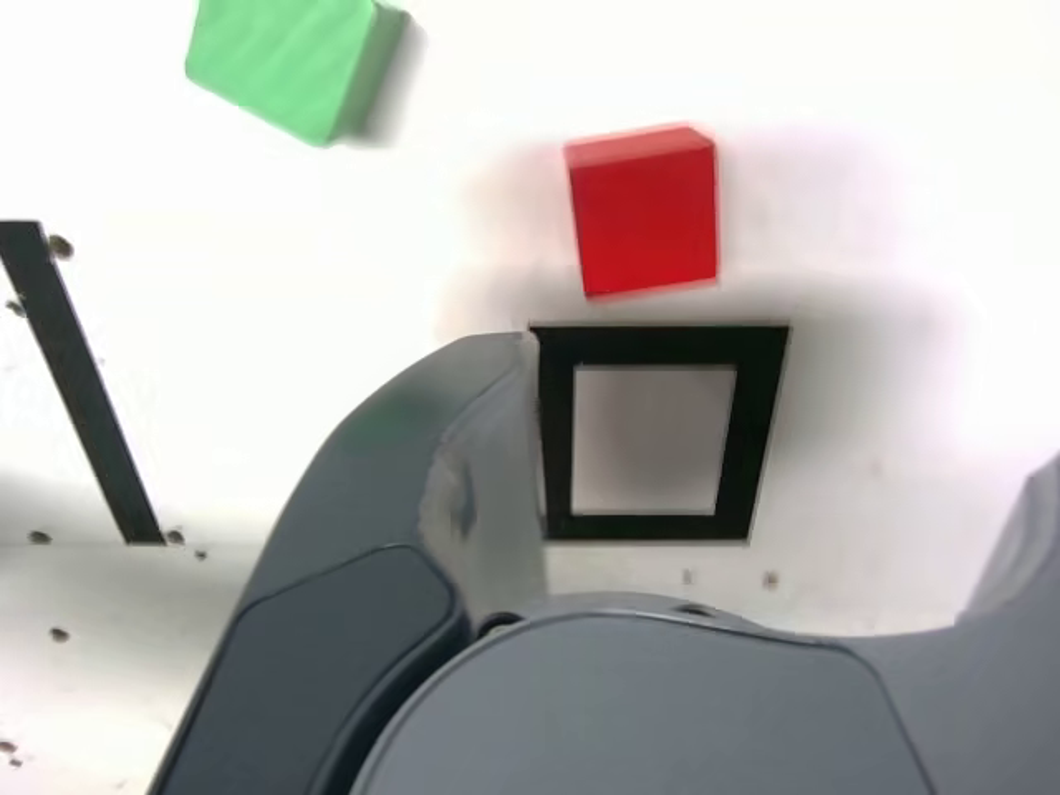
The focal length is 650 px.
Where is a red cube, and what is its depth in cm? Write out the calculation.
Position in the image: (641, 186)
Edges: (575, 219), (717, 200)
Apparent span = sqrt((717 - 575)**2 + (219 - 200)**2) = 143 px
True span ~ 4.0 cm
Depth = focal length * true span / apparent span = 650 * 4.0 / 143 = 18.2 cm
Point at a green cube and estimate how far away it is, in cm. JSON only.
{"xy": [303, 65], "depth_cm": 16.4}
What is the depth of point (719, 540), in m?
0.290
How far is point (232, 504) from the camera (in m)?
0.286
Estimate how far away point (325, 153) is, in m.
0.213
